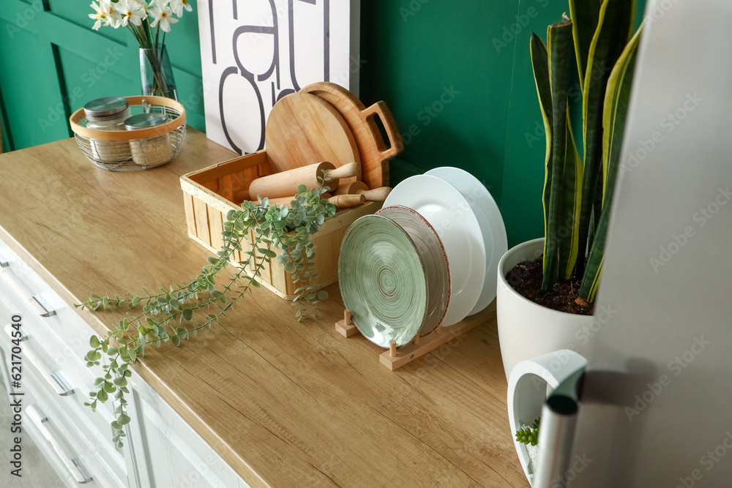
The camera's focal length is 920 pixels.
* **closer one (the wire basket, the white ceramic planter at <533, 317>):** white ceramic planter
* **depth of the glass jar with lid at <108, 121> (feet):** 6.3
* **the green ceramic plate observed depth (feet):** 4.6
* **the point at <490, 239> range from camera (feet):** 4.5
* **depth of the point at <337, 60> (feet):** 5.4
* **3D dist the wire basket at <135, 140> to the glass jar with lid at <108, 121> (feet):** 0.2
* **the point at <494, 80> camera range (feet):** 4.8
